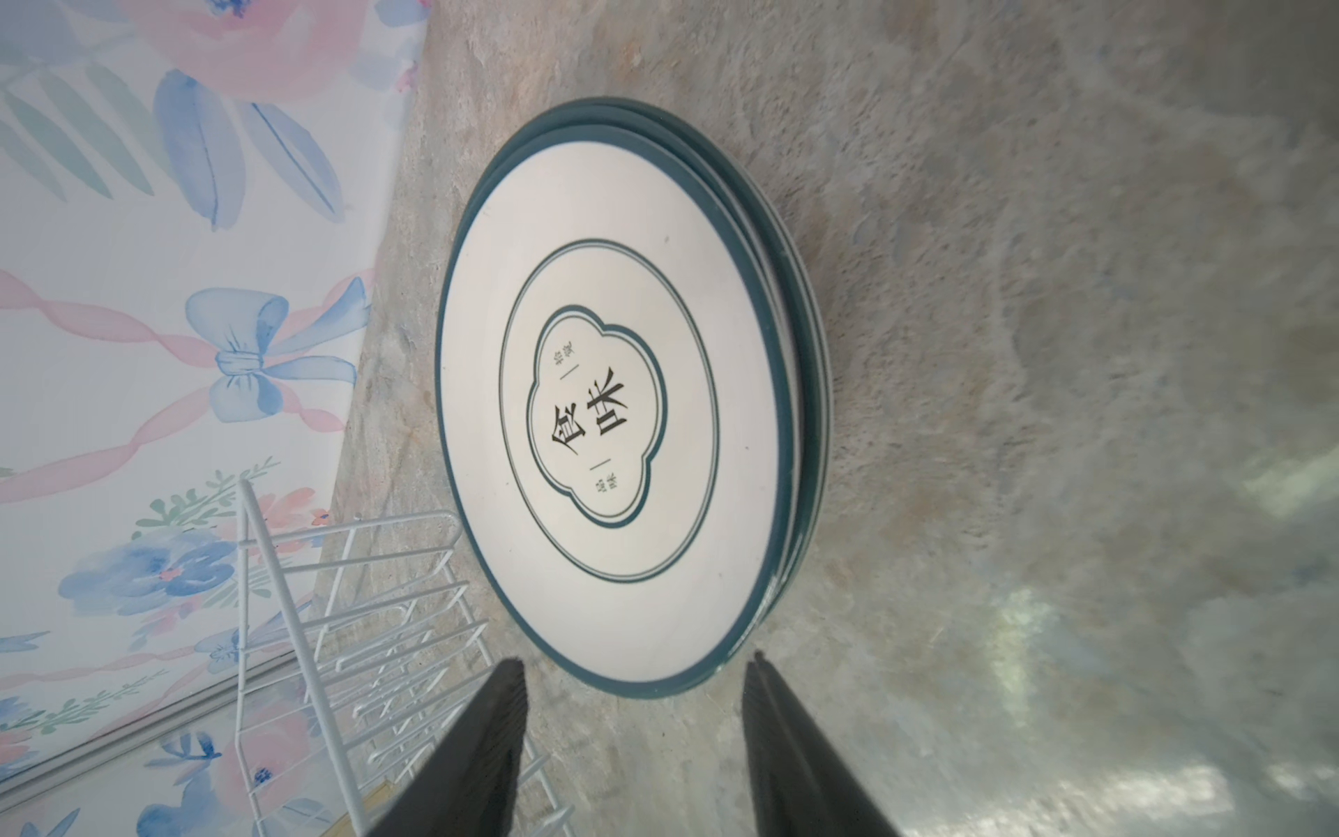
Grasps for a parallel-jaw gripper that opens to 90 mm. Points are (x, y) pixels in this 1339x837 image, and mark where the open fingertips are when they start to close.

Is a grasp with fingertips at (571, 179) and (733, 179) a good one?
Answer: No

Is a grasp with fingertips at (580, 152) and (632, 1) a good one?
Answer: No

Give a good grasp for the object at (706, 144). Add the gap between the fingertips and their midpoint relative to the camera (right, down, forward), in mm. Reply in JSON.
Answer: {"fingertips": [[619, 292], [666, 45]], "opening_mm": 76, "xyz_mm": [3, -81, 169]}

